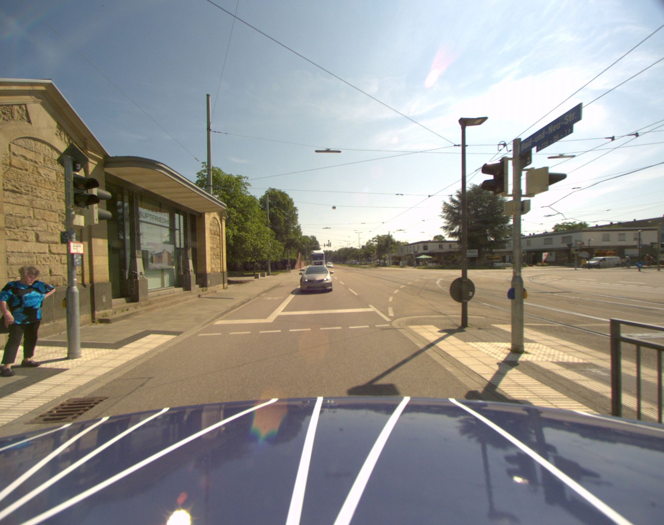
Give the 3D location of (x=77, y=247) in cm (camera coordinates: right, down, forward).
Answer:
(-610, -35, 586)

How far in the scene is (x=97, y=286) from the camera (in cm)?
767

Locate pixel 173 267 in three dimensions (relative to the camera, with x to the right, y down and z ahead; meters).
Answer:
(-6.94, 0.21, 10.87)

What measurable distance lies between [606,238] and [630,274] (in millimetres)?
36090

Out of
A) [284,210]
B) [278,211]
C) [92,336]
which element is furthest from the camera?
[284,210]

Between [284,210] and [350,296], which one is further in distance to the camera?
[284,210]

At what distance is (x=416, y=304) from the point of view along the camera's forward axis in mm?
9851

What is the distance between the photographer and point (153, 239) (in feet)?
32.2

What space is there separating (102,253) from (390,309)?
926 centimetres

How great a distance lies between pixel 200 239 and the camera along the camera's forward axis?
41.9ft

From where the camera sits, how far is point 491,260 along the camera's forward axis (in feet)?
179

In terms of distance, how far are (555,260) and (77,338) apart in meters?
76.7

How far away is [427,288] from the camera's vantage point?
631 inches

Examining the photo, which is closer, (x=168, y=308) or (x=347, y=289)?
(x=168, y=308)

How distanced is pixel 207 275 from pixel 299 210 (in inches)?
1277

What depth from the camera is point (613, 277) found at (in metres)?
22.0

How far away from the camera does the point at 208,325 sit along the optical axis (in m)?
7.07

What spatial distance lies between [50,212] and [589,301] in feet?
52.1

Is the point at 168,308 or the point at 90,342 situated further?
the point at 168,308

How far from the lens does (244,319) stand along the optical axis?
7.98 m

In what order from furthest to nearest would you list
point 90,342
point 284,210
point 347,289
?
point 284,210
point 347,289
point 90,342

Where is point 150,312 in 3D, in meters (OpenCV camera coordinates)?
(-5.86, 1.62, 7.94)

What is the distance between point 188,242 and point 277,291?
235 inches
